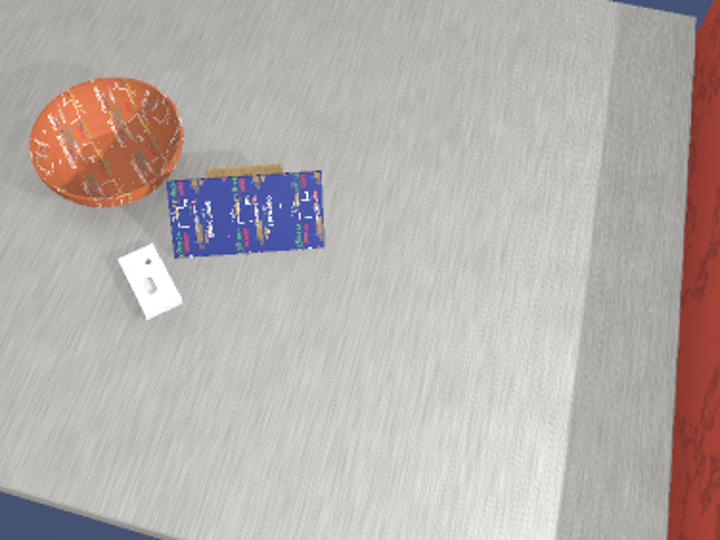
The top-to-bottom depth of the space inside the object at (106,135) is 6 centimetres.
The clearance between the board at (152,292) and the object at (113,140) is 5 centimetres.
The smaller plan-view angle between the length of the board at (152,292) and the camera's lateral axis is 59°.
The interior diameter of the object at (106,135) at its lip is 17 centimetres.
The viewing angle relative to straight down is 28°.
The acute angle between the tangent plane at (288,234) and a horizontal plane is 53°.
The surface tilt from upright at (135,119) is 51°.
